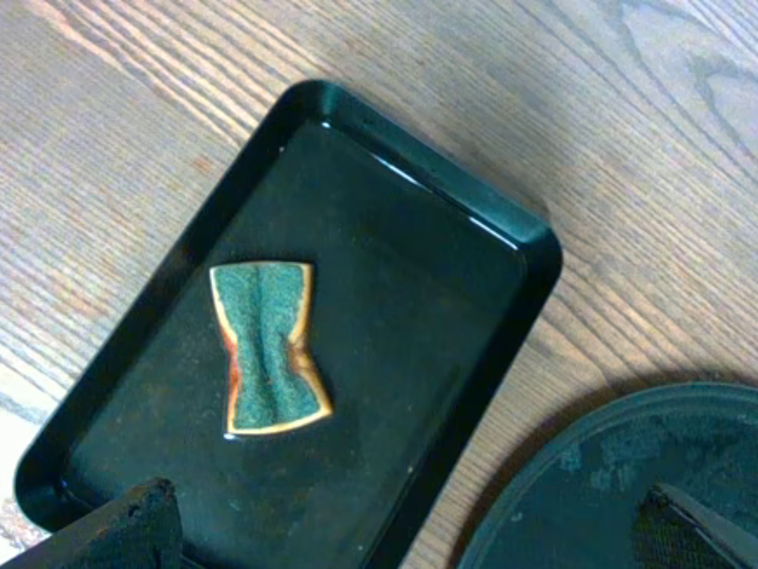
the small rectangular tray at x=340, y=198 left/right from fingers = 4.1 cm left.
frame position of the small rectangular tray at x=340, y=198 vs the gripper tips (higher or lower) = Higher.
